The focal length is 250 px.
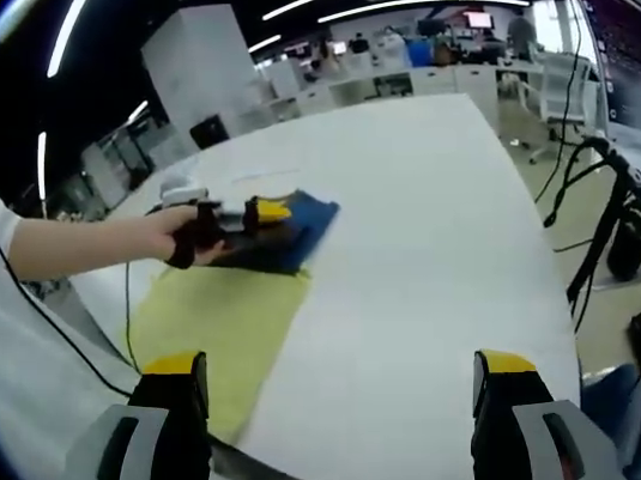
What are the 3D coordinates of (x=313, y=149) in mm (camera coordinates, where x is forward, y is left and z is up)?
(725, 24, 271)

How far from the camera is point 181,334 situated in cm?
33.3

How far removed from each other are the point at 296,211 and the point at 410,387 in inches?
14.05

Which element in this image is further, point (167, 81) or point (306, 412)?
point (167, 81)

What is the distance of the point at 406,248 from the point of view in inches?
12.48

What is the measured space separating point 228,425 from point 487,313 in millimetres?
299

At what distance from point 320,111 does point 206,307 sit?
246.1cm

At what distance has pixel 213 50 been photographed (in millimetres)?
2505

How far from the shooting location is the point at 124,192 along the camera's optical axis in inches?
198.50

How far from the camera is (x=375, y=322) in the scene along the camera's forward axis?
0.254 metres

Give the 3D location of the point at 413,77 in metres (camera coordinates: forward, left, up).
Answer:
(1.791, -0.788, 1.443)

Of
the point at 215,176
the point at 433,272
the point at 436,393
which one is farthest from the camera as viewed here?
the point at 215,176

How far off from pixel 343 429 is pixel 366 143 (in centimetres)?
62.8

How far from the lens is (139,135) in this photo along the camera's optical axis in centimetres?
476.9

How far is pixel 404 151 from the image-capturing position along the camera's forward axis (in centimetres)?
52.9

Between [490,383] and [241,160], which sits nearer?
[490,383]

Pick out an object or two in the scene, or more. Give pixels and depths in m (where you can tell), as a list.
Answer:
- table (440,255): 0.288 m
- monitor (638,64)

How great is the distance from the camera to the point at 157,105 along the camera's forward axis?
9.129ft
